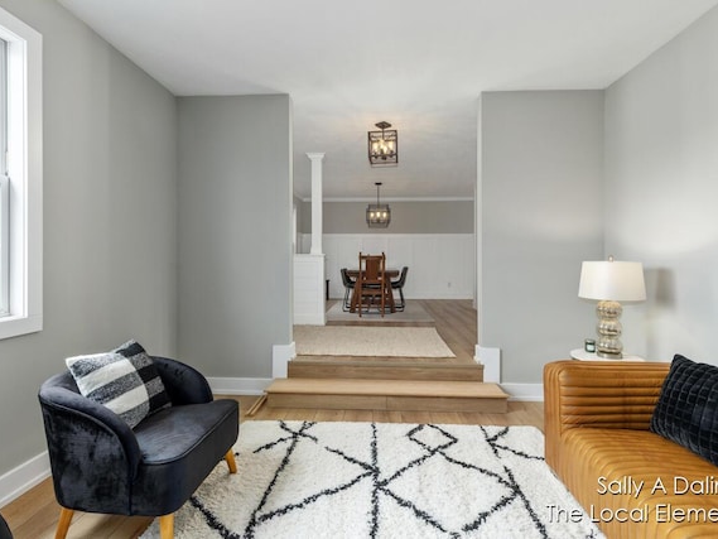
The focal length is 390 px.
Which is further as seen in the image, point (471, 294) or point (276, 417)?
point (471, 294)

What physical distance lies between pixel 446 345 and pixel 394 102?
2.58 meters

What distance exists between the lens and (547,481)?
2.14 metres

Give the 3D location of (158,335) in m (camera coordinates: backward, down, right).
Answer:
(-3.33, 0.56, -1.71)

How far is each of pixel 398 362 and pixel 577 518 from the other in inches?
76.2

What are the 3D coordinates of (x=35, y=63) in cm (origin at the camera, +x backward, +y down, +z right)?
(-209, -111, -174)

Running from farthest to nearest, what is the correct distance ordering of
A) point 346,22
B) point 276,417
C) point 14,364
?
point 276,417 > point 346,22 > point 14,364

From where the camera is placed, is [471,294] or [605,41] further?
[471,294]

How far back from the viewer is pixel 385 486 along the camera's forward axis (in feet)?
6.80

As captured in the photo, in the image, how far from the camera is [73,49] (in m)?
2.39

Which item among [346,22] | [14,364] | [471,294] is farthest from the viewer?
[471,294]

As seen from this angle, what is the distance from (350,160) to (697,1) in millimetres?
4282

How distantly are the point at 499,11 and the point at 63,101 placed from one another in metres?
2.64

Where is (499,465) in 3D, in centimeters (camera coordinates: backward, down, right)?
(-232, 116, 83)

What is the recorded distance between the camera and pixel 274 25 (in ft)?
8.11

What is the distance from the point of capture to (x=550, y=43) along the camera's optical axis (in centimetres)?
267

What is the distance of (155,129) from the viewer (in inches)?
129

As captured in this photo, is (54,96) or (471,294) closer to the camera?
(54,96)

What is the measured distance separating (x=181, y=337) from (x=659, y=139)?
4133mm

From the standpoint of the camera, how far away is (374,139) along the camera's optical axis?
13.0ft

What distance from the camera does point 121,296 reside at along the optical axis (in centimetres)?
285

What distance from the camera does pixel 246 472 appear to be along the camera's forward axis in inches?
86.7

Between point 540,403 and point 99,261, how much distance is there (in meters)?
3.61
